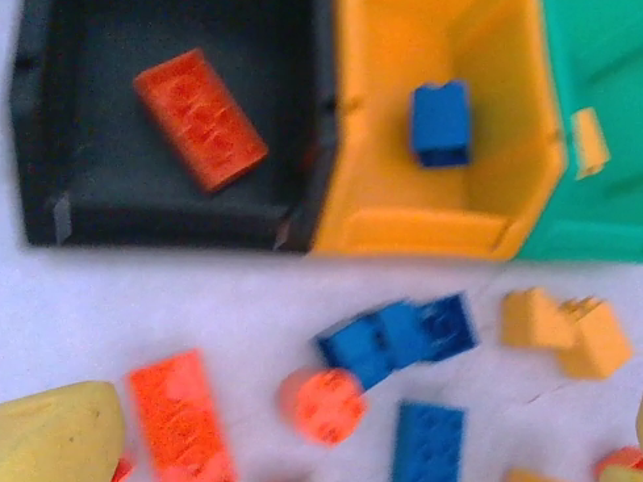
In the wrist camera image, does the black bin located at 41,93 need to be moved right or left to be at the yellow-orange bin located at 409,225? right
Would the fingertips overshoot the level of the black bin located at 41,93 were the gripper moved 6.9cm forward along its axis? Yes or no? no
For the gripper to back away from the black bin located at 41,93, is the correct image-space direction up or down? down
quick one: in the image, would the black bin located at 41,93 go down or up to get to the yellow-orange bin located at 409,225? down
